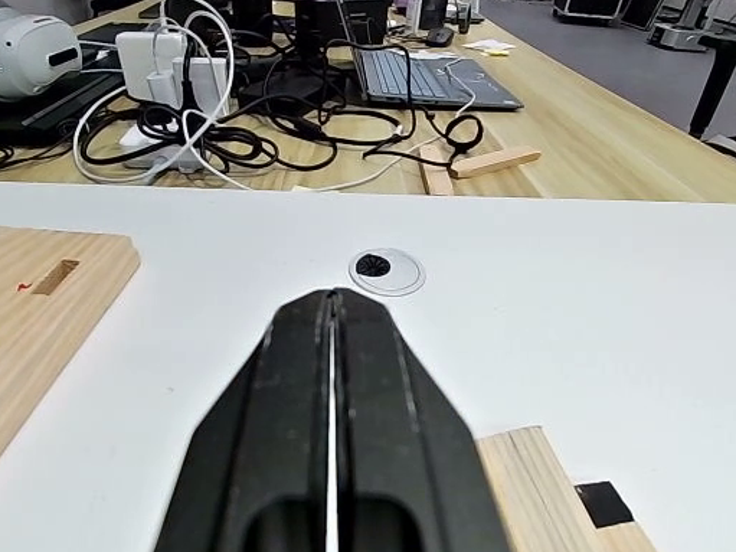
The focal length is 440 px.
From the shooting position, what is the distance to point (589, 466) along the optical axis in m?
0.225

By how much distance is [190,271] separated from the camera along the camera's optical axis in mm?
311

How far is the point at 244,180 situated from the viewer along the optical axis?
0.448 meters

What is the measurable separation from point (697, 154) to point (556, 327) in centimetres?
45.8

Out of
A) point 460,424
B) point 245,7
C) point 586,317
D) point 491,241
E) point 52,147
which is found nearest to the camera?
point 460,424

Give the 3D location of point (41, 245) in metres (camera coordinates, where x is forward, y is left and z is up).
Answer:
(0.278, 0.220, 0.020)

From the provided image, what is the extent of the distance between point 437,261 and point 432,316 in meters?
0.063

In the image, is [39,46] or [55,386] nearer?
[55,386]

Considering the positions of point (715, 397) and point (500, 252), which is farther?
point (500, 252)

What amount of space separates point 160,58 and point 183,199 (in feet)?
0.703

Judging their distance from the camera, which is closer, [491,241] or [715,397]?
[715,397]

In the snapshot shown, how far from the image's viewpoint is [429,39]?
3.557ft

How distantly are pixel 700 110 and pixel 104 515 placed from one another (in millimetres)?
1649

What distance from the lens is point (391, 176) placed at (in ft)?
1.579

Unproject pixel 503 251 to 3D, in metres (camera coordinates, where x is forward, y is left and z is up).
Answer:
(0.365, -0.109, 0.020)

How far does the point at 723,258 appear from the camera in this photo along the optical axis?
380 millimetres

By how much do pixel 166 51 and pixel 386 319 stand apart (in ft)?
1.771

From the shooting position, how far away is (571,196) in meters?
0.473

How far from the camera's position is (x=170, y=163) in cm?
40.9

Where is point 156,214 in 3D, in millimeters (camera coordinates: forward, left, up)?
(366, 184, 54)

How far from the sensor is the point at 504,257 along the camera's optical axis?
0.358 m

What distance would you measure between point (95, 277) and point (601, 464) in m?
0.302

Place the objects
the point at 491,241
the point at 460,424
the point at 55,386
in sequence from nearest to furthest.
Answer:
the point at 460,424, the point at 55,386, the point at 491,241
